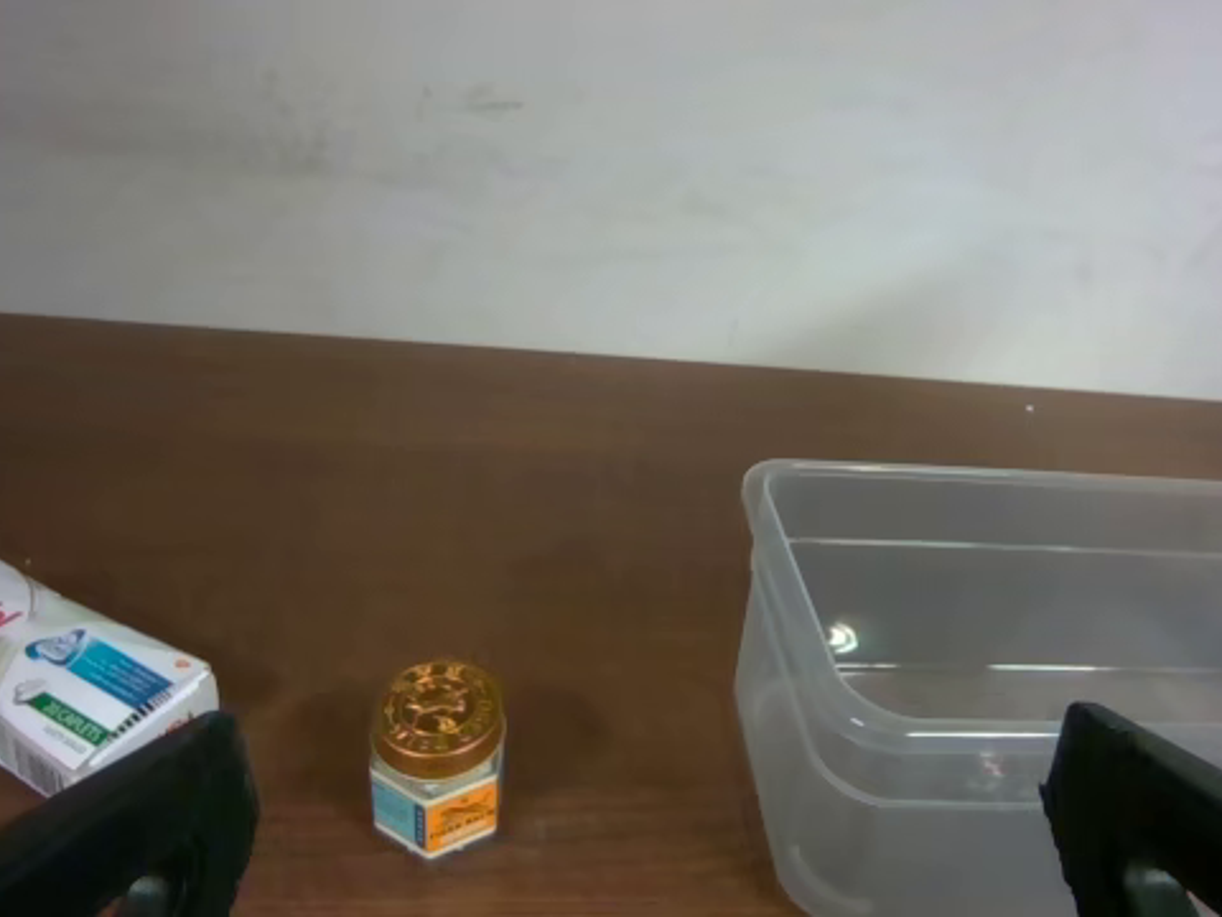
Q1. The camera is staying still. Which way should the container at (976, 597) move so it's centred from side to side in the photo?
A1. left

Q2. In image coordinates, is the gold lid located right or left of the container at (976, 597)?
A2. left

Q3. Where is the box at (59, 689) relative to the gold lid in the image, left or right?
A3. left

